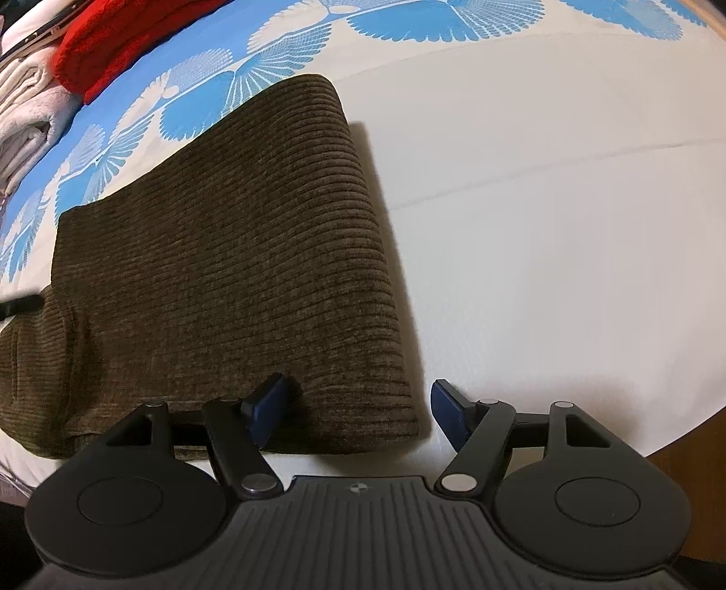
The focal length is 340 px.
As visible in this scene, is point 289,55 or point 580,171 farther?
point 289,55

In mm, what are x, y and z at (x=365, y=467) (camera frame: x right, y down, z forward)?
(1, 96, 184)

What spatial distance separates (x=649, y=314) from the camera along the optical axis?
16.2cm

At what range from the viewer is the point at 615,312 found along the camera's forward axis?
0.170m

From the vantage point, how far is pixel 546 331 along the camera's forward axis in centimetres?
18.0

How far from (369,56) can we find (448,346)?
312 mm

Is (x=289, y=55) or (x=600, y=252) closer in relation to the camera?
(x=600, y=252)

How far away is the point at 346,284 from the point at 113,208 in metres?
0.230

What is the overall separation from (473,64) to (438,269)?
224 mm

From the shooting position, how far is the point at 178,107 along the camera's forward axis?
37.7 cm

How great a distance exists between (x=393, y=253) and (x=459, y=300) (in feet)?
0.175

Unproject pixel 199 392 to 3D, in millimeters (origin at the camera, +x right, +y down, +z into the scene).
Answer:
(-90, 49, 167)

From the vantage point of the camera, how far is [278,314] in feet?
0.564

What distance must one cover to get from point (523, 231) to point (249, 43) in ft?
1.609

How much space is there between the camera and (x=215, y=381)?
16.6 centimetres

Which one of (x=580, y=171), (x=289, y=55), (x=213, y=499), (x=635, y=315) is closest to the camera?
(x=213, y=499)

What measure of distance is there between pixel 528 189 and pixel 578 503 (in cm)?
21.2

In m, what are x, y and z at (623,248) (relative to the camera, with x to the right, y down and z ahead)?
(0.175, -0.038, 0.177)

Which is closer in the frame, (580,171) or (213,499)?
(213,499)

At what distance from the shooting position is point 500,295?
0.634 ft

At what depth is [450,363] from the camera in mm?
191

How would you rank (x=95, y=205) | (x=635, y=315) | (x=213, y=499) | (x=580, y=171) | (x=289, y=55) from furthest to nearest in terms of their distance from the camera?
(x=289, y=55)
(x=95, y=205)
(x=580, y=171)
(x=635, y=315)
(x=213, y=499)

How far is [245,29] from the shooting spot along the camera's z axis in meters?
0.417
